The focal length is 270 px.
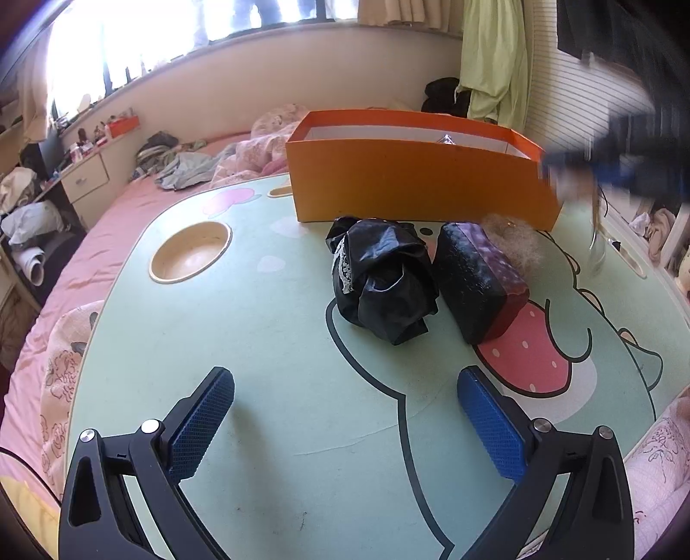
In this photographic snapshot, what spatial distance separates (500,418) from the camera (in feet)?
0.224

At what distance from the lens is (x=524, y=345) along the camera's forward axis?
0.121 m

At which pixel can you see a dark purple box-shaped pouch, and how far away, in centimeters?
[478, 279], 10.7 centimeters

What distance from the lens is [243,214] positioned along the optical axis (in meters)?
0.219

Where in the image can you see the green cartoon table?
[267,345]

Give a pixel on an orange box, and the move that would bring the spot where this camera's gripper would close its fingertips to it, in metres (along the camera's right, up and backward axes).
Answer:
(414, 181), offset (0.047, 0.111, -0.036)

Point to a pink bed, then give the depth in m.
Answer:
[129, 207], 0.764 m

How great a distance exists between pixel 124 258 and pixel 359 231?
0.751 metres

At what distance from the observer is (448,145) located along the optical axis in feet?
0.474

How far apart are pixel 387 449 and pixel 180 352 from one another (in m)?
0.117

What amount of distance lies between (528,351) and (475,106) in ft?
3.519

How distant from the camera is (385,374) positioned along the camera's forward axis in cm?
11.6

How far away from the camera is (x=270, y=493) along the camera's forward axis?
3.13 inches

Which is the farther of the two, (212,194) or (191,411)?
(212,194)

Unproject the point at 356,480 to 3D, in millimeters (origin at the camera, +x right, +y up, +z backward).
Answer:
(4, -73, -84)

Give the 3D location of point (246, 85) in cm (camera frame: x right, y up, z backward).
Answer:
(-50.3, 105.2, -97.1)

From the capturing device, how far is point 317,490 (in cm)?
8.2

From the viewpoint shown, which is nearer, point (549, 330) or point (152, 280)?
point (549, 330)

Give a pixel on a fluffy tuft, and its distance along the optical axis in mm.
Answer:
(513,241), 138 mm

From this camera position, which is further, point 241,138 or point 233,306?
point 241,138

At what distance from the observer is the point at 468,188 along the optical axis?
16.9 cm

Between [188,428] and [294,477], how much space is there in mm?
46
